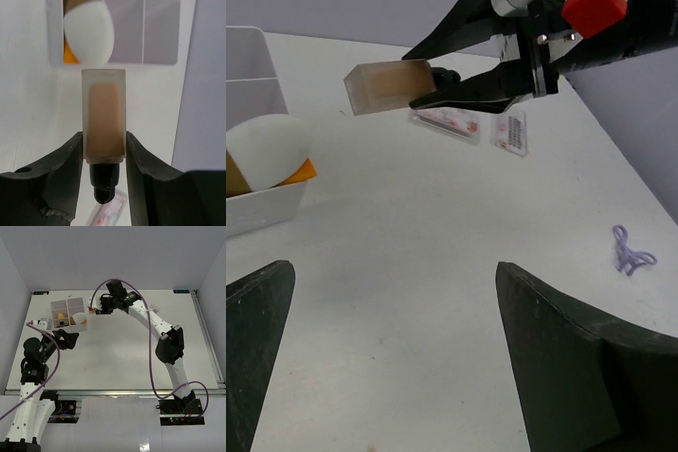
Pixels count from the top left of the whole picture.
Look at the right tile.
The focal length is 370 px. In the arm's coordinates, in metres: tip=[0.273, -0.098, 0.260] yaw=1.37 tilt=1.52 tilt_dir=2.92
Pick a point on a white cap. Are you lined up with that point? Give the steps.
White cap: pixel (256, 153)
Where the gripper would land if it went straight down: (303, 394)
Error right in the image: about -0.085 m
Error up in the image: about 0.172 m
Image right, in the arm's axes = (cos(yaw), sin(yaw)) = (cos(1.37), sin(1.37)) = (0.199, 0.980)
Image up, in the arm's axes = (-sin(yaw), cos(yaw)) = (-0.980, 0.199)
Move = error right * image right + error up * image up = -0.085 * (0.199, 0.980) + 0.172 * (-0.980, 0.199) = (-0.185, -0.049) m
New position = tip + move = (0.273, -0.098) + (-0.185, -0.049) = (0.088, -0.147) m
Distance to move = sqrt((-0.185)^2 + (-0.049)^2) = 0.191 m
Lined up (within 0.02 m)? 0.191 >= 0.02, so no
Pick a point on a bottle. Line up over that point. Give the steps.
Bottle: pixel (391, 84)
Where the gripper would land if it went straight down: (303, 394)
Error right in the image: about 0.008 m
Error up in the image: about 0.195 m
Image right, in the arm's axes = (cos(yaw), sin(yaw)) = (cos(1.37), sin(1.37)) = (0.199, 0.980)
Image up, in the arm's axes = (-sin(yaw), cos(yaw)) = (-0.980, 0.199)
Move = error right * image right + error up * image up = 0.008 * (0.199, 0.980) + 0.195 * (-0.980, 0.199) = (-0.190, 0.047) m
New position = tip + move = (0.273, -0.098) + (-0.190, 0.047) = (0.083, -0.051) m
Distance to move = sqrt((-0.190)^2 + 0.047^2) = 0.196 m
Lined up already (within 0.02 m)? 0.196 >= 0.02, so no
